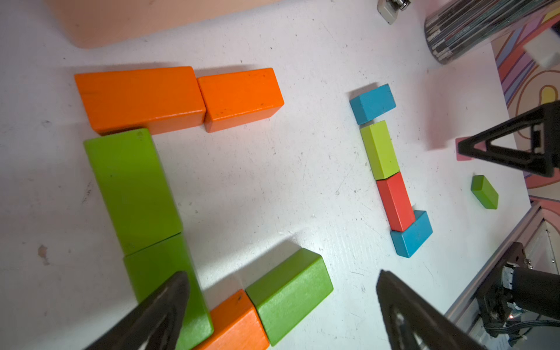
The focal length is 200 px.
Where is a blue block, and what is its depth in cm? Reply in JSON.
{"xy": [409, 239], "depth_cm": 22.7}
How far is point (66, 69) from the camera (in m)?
0.118
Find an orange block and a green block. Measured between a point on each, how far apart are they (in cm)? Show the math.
Orange block: pixel (152, 99), depth ~ 11.3 cm
Green block: pixel (288, 292), depth ~ 13.8 cm
Offset in the image plane ~ 14.3 cm
Depth offset = 13.8 - 11.3 = 2.5 cm
Total distance = sqrt(offset in the image plane**2 + depth offset**2) = sqrt(14.3**2 + 2.5**2) = 14.5 cm
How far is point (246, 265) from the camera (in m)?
0.154
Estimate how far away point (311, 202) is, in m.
0.187
